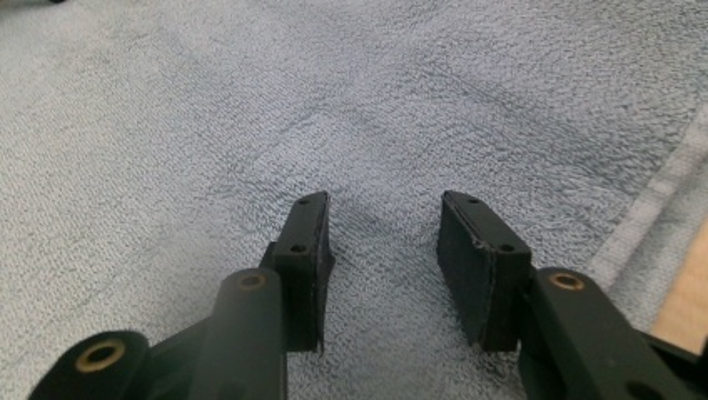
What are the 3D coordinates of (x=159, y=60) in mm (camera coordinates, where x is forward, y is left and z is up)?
(193, 104, 74)

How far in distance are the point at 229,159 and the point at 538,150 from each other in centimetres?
11.7

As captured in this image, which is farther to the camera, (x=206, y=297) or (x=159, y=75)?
(x=159, y=75)

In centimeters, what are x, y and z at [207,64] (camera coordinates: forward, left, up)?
(18.4, 7.4, 6.9)

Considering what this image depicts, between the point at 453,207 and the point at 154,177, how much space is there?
0.129 meters

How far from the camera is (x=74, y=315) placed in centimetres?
11.9

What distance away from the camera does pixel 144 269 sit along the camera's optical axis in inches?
4.93

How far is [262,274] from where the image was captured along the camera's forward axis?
0.227ft

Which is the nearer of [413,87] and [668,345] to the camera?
[668,345]

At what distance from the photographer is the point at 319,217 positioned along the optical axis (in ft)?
0.287

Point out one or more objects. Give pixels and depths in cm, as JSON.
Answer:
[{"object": "hem", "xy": [660, 192], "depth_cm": 9.9}, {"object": "cloth", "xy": [251, 100], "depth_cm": 16.8}]

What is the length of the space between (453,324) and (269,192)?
0.078 meters

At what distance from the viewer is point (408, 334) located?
11.1 cm

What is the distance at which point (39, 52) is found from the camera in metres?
0.220

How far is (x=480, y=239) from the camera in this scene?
7.5 centimetres

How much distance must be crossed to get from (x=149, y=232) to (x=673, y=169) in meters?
0.172

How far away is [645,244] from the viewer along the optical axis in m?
0.093

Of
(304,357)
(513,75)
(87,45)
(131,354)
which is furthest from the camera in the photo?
(87,45)
